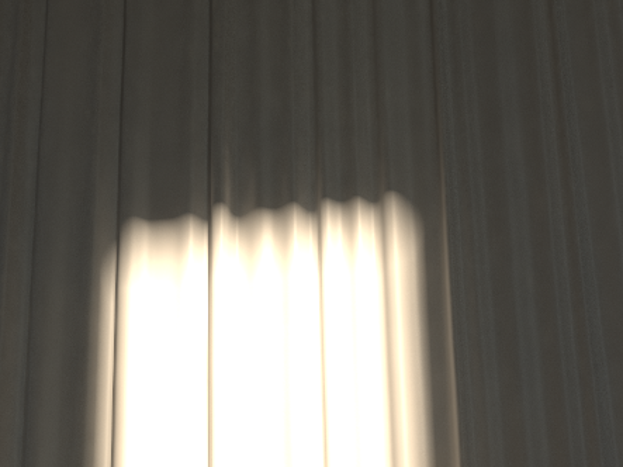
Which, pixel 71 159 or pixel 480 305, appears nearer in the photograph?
pixel 480 305

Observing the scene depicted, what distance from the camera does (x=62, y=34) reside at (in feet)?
26.8

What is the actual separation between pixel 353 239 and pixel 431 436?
1.26 meters

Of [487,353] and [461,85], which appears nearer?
[487,353]

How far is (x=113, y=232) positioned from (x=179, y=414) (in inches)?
50.7

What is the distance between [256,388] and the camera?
22.8 ft

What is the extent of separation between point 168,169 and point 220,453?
185cm

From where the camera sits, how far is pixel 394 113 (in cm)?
744

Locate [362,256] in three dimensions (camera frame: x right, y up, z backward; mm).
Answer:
(292, -137, -7134)

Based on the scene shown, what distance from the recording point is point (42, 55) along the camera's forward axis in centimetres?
825

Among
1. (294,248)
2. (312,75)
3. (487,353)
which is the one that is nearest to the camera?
(487,353)

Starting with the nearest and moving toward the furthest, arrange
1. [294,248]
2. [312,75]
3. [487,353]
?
[487,353], [294,248], [312,75]

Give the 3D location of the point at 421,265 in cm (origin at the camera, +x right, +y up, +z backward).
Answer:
(63, -18, -707)

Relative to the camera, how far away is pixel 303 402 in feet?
22.5

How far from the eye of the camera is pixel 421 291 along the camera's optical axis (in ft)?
23.0

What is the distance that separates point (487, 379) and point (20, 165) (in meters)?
3.26

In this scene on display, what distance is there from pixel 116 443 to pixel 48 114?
222 cm

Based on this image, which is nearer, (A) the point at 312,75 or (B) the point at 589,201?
(B) the point at 589,201

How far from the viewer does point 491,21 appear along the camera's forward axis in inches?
296

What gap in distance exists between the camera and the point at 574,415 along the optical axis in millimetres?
6487

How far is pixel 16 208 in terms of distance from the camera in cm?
777

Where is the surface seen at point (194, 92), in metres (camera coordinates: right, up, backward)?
(-0.72, 0.86, -7.80)

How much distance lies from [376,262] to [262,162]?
0.96 metres
